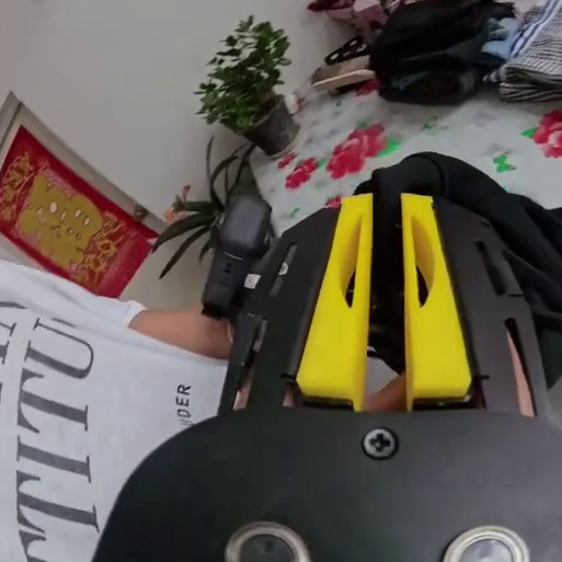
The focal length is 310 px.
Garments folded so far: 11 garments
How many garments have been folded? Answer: 11 garments
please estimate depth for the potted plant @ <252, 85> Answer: The potted plant @ <252, 85> sits about 93.6 cm away.
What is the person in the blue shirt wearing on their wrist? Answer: The shirt is white, not blue; a black device is near the wrist.
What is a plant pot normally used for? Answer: It holds soil so a plant can grow in it.
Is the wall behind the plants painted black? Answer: No, it's white.
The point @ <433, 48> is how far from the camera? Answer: It's 50.0 cm away.
